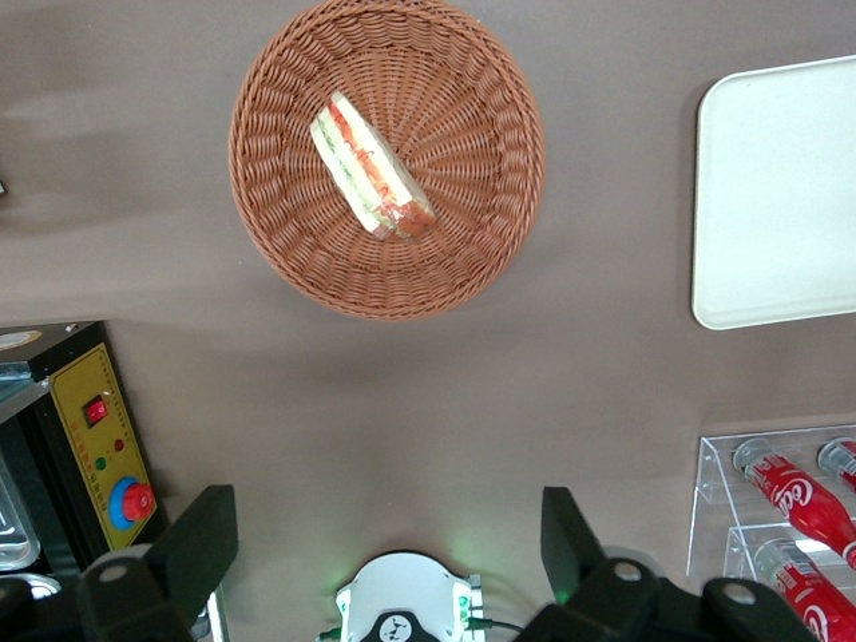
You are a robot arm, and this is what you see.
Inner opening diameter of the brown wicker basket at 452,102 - 27.4 cm
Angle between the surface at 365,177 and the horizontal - 45°
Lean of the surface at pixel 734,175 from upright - 90°
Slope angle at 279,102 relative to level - 61°
